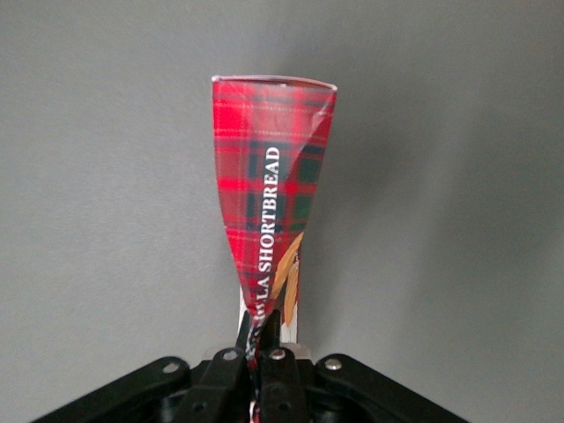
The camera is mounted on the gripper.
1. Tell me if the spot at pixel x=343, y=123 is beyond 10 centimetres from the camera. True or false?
True
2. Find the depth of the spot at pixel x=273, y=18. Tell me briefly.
Maybe 23 centimetres.
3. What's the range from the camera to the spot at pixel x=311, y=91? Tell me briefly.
Roughly 11 centimetres.
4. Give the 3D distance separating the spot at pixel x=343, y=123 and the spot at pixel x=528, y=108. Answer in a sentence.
It comes to 14 centimetres.
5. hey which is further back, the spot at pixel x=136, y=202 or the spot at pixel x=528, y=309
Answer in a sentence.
That would be the spot at pixel x=528, y=309.
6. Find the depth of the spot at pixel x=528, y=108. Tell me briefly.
26 centimetres from the camera.
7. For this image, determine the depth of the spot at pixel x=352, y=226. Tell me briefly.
Somewhere near 26 centimetres.
